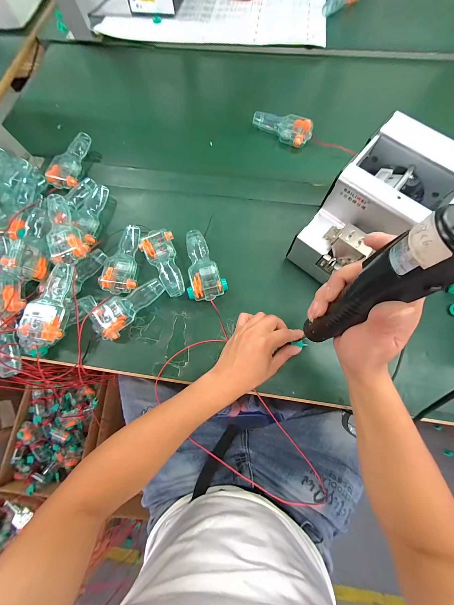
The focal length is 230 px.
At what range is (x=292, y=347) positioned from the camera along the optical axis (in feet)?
1.13

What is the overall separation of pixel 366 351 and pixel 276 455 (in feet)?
1.22

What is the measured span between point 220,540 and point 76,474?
0.20m

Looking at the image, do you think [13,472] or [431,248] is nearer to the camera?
[431,248]

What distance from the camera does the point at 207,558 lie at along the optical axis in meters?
0.27

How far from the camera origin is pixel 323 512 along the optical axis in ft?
1.32

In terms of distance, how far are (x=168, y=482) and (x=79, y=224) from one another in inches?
20.20

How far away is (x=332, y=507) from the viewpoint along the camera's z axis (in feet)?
1.34

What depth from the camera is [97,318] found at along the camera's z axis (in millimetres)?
356

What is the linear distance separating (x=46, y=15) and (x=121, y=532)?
164.9 cm

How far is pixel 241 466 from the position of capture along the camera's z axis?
42.3 cm

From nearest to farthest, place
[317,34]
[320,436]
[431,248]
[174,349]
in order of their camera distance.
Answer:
[431,248] < [174,349] < [320,436] < [317,34]

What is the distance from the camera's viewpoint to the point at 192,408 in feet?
0.95

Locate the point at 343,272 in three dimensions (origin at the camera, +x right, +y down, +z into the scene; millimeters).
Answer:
(108, -28, 209)

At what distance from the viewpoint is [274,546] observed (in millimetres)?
300

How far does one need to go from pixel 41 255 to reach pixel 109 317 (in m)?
0.15

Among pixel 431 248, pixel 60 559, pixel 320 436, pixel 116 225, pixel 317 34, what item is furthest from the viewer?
pixel 317 34

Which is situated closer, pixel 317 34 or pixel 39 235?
pixel 39 235

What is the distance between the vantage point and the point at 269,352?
30.3 centimetres

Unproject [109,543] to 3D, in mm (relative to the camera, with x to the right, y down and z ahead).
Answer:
(-413, 846, 789)

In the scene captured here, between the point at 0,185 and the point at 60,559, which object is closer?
the point at 60,559

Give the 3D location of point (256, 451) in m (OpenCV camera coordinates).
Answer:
(0.062, 0.307, 0.464)

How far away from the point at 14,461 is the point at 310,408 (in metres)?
0.95
